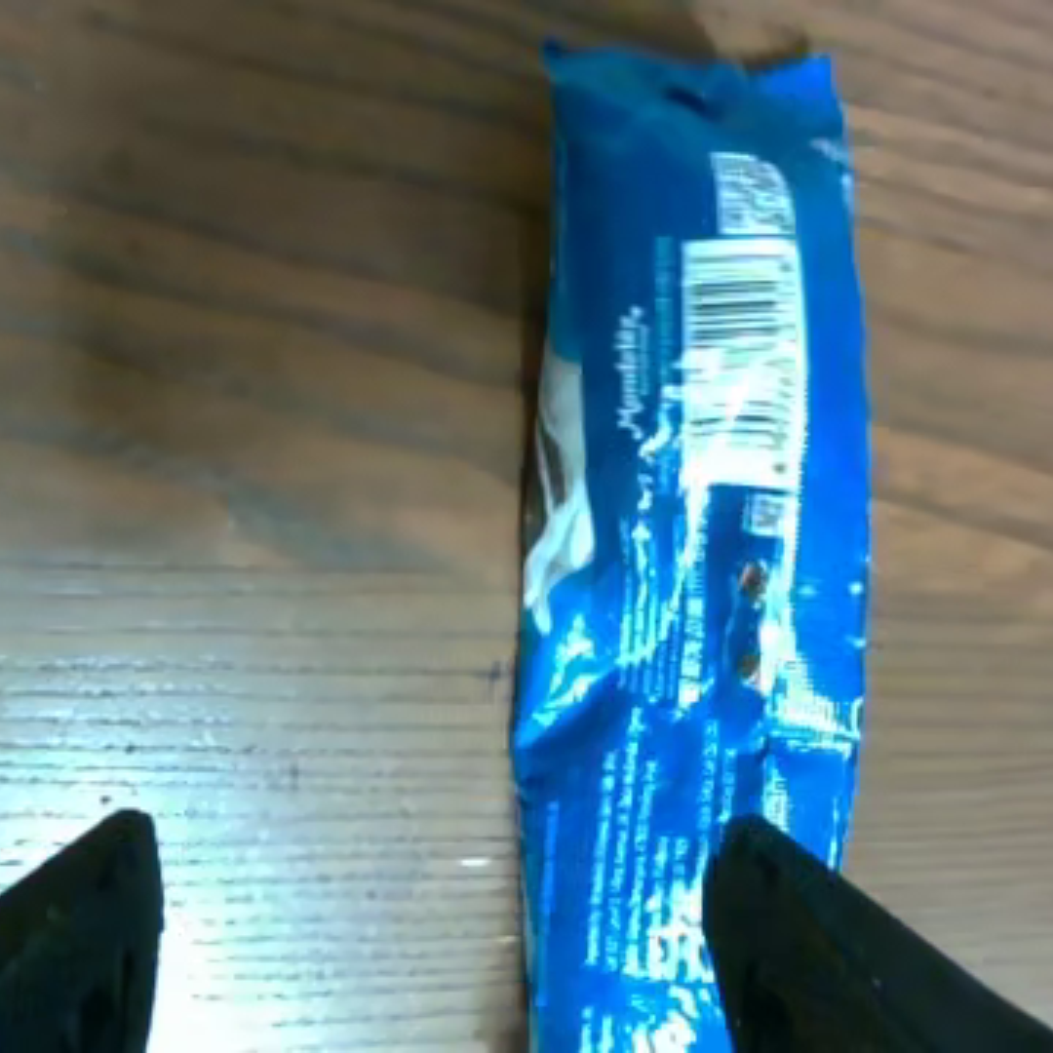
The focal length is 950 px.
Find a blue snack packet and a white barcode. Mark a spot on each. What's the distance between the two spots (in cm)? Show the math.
Blue snack packet: at (685, 560), depth ≈ 13.8 cm
White barcode: at (747, 288), depth ≈ 12.9 cm
Gap in the image plane ≈ 3.8 cm
Depth gap = 13.8 - 12.9 = 0.9 cm
Straight-line distance = √(gap in the image plane² + depth gap²) = √(3.8² + 0.9²) = 3.9 cm
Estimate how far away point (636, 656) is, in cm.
14.3
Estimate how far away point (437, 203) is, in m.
0.152
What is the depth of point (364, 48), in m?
0.145
